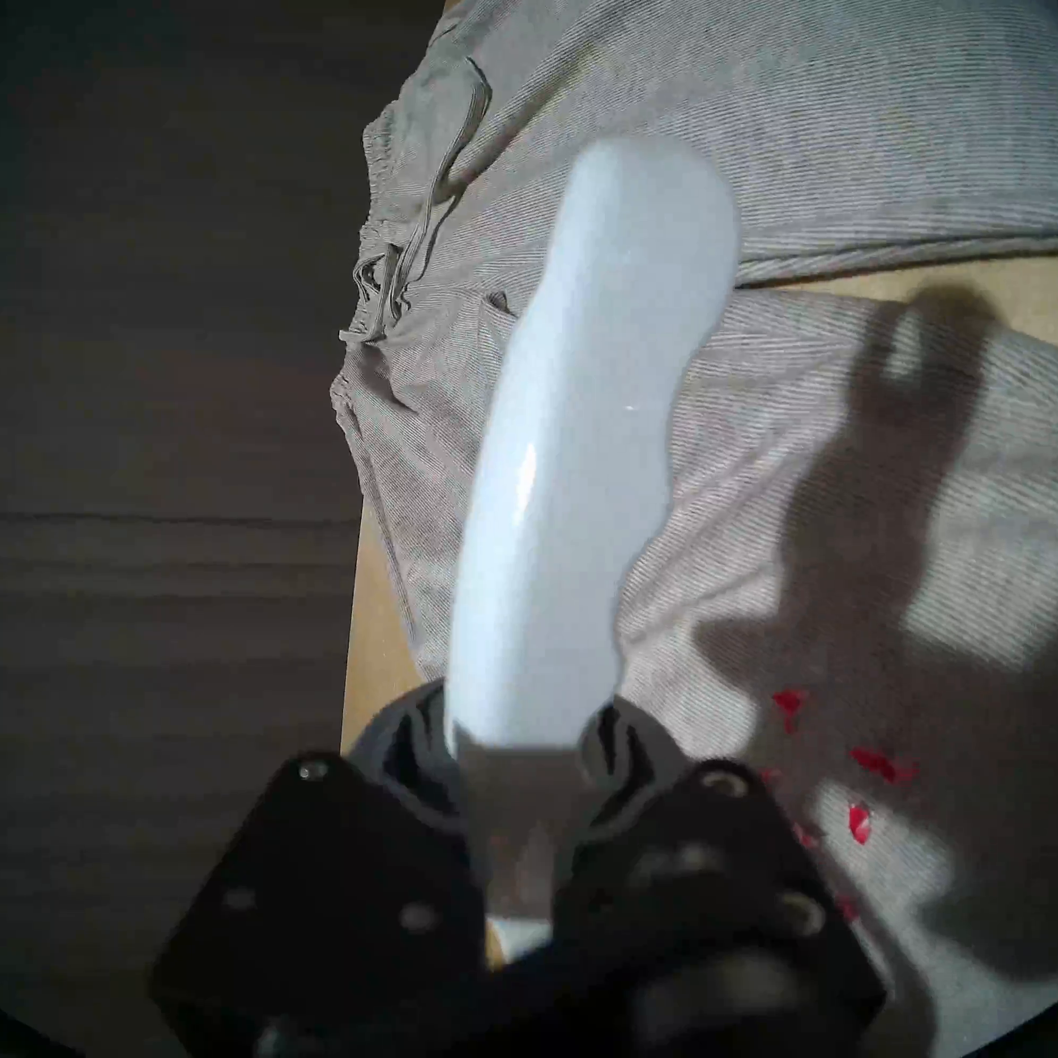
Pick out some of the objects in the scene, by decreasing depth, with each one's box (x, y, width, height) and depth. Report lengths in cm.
1. red paper scrap: [849, 804, 22, 41], 10.3 cm
2. red paper scrap: [849, 747, 69, 37], 10.2 cm

